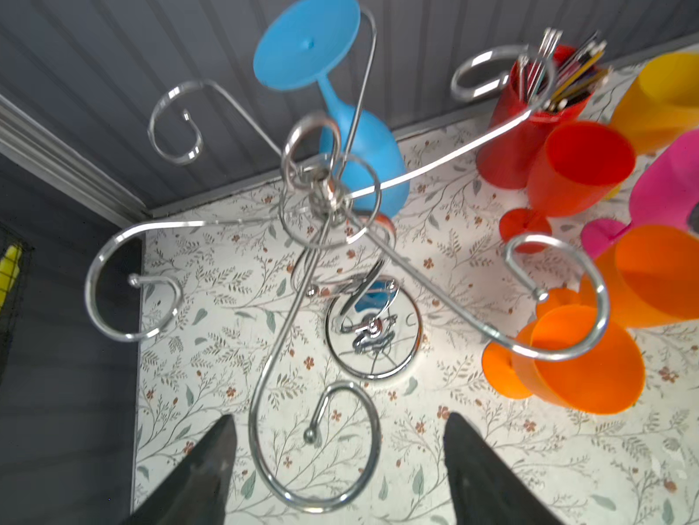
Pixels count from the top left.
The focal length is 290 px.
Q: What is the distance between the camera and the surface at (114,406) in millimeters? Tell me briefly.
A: About 463 mm.
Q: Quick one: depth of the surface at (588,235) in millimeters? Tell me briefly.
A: Depth: 456 mm.
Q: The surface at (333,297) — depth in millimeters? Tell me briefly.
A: Roughly 474 mm.
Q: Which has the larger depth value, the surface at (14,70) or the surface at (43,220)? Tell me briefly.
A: It would be the surface at (43,220).
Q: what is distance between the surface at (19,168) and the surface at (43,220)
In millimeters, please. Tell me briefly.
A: It comes to 74 mm.
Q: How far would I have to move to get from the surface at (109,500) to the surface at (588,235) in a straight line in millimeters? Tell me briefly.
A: About 802 mm.
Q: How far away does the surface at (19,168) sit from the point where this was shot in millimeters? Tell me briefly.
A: I'd estimate 411 mm.
